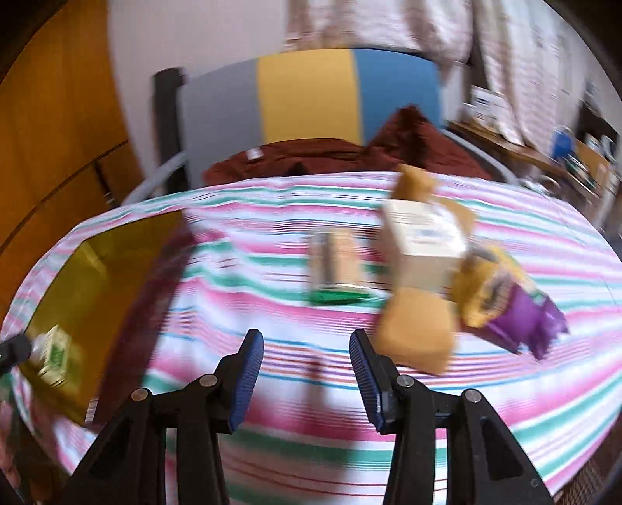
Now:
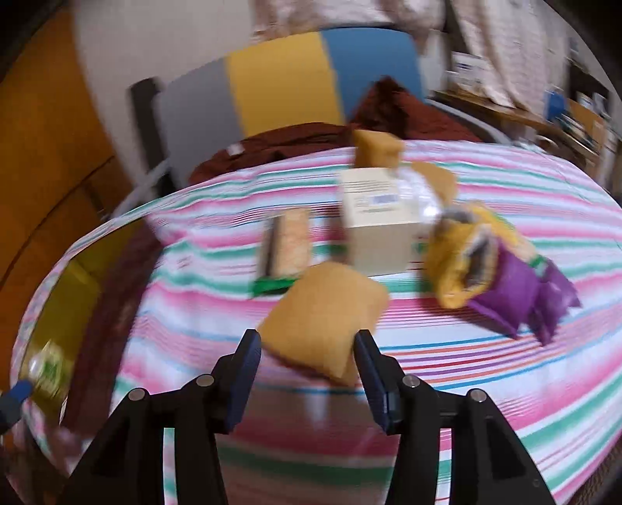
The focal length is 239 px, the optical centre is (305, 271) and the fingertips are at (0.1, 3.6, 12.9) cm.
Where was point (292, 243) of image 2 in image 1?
[346, 260]
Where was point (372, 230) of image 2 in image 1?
[421, 259]
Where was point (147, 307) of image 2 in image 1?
[186, 302]
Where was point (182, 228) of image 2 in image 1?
[217, 227]
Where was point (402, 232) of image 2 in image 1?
[442, 262]
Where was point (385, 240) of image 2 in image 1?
[428, 268]
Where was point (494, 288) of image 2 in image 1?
[506, 313]
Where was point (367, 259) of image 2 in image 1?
[411, 282]
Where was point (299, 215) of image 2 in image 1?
[345, 234]
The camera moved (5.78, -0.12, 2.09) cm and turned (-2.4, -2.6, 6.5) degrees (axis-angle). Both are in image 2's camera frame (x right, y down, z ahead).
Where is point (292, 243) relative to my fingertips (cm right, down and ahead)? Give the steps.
In image 1: (346, 260)
Lens distortion: small
Corrected for the turn = (346, 260) rotated by (2.4, 2.6, -6.5) degrees = (355, 245)
Parallax in x = 355 - 292 = 63 px
Pixels from centre = 355 - 305 = 50 px
Depth = (focal length * move right - pixels from centre * move ahead) / parallax = (239 * 5.78 - 50 * 2.09) / 63 = (1381.42 - 104.5) / 63 = 1276.92 / 63 = 20.3 cm
Right of the camera = (x - centre x) * depth / focal length = (292 - 305) * 20.3 / 239 = -1.1 cm
Down from the camera = (y - centre y) * depth / focal length = (243 - 271) * 20.3 / 239 = -2.4 cm
From the fingertips = (right, down, depth) - fingertips = (-1.1, -2.4, 20.3) - (0.1, 3.6, 12.9) = (-1.2, -6.0, 7.4) cm
Between the fingers? no
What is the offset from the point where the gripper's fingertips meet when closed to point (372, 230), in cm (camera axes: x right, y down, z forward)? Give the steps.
In image 1: (421, 259)
Lens distortion: too large to triangulate
Estimated depth ≈ 15.7 cm
Right of the camera ≈ 4.6 cm
Down from the camera ≈ -2.8 cm
From the fingertips = (right, down, depth) - fingertips = (4.6, -2.8, 15.7) - (0.1, 3.6, 12.9) = (4.5, -6.4, 2.8) cm
Between the fingers? no
